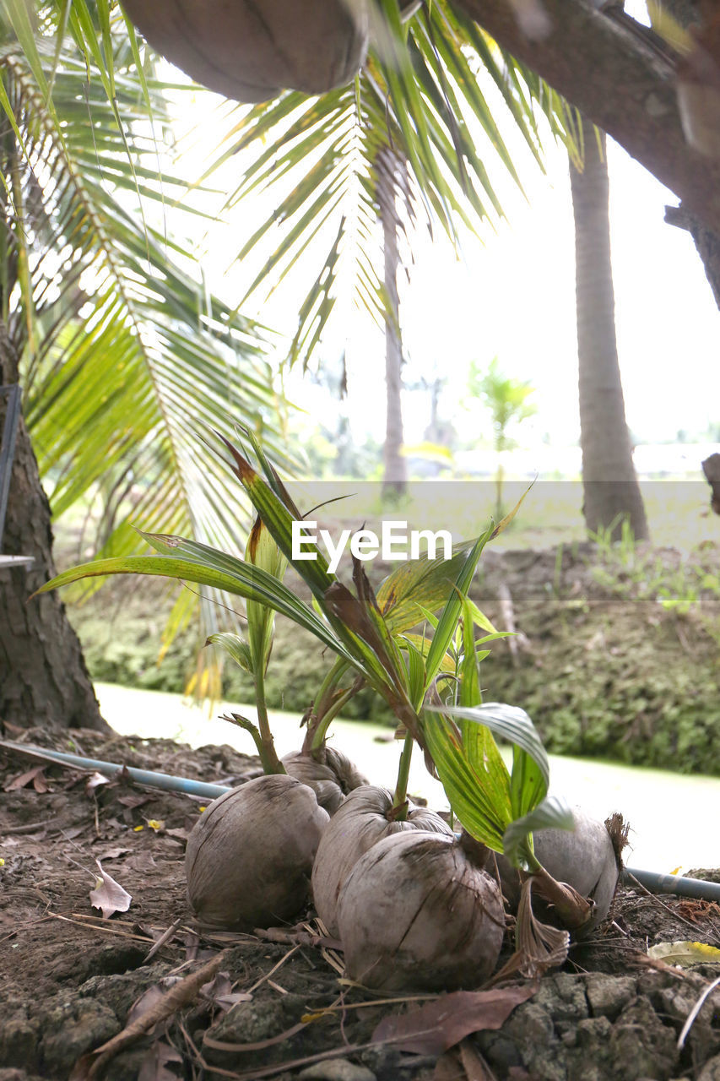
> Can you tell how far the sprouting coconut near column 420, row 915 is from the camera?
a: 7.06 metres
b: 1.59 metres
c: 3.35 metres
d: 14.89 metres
b
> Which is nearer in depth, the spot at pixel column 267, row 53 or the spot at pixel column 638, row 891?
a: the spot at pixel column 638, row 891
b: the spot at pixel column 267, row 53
b
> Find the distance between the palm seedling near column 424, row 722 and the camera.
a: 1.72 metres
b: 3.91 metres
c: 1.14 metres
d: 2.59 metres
a
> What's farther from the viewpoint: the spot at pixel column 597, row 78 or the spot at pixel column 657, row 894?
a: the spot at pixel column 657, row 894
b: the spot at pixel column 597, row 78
a
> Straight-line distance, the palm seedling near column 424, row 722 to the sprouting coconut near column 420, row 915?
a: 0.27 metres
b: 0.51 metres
a
